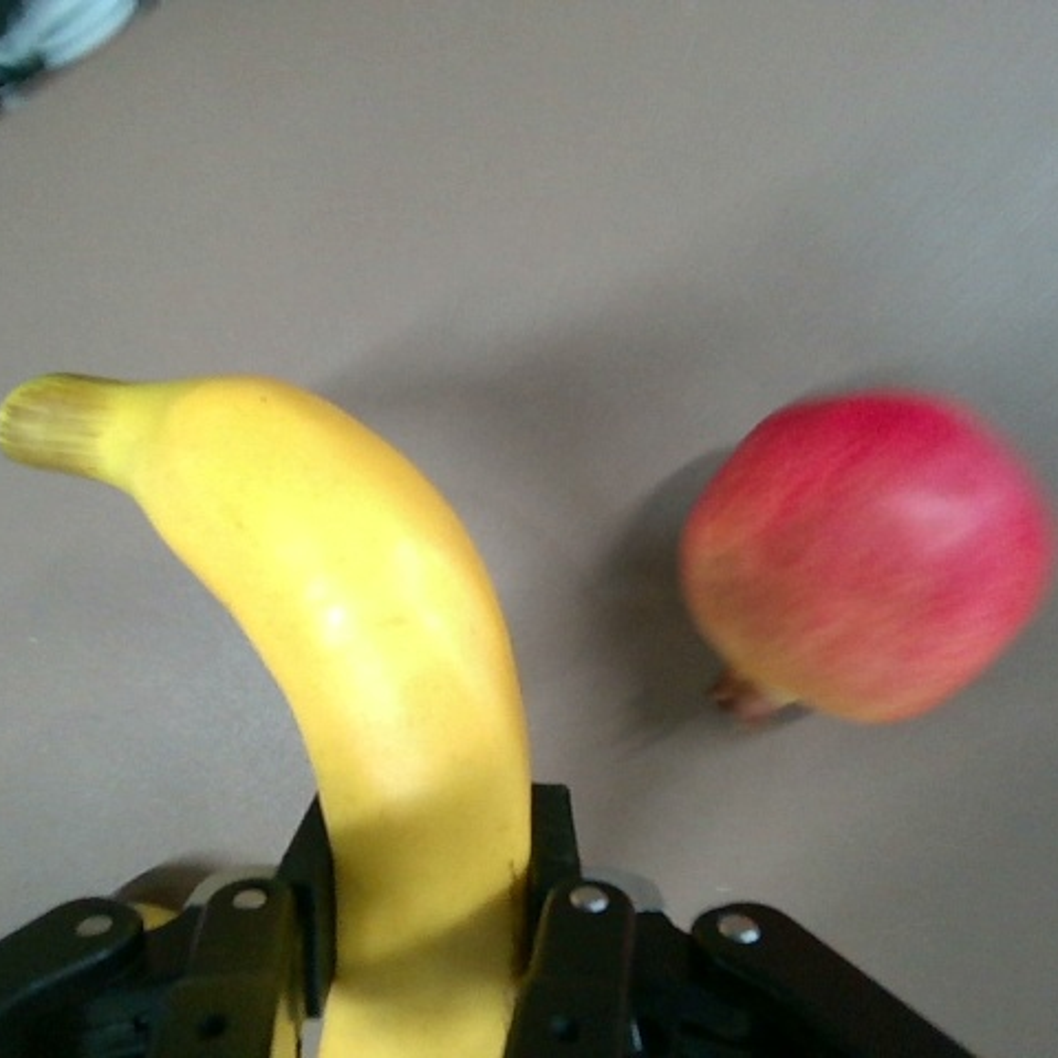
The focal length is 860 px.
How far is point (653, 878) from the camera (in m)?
0.249
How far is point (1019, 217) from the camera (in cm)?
22.8
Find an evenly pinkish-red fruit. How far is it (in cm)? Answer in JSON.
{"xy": [867, 552], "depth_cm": 16.9}
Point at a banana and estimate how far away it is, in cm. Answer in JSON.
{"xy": [327, 545], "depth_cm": 12.3}
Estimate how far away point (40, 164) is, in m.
0.264
